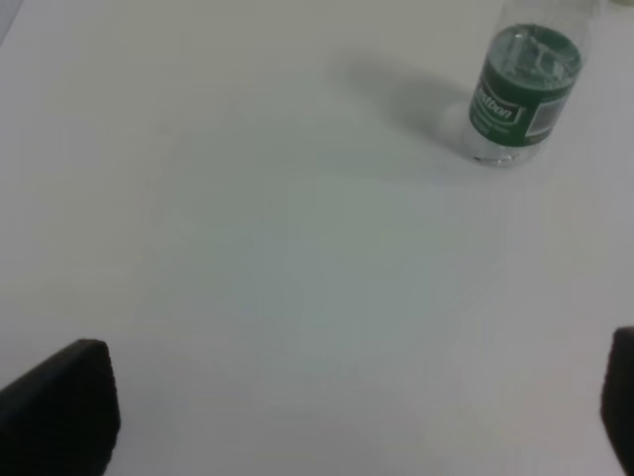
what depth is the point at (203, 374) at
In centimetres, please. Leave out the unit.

32.2

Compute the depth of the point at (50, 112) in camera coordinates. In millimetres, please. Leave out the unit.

449

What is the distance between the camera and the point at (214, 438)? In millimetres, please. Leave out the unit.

301

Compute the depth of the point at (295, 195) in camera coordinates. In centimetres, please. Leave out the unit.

40.5

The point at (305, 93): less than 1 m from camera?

yes

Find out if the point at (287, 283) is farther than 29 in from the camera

no

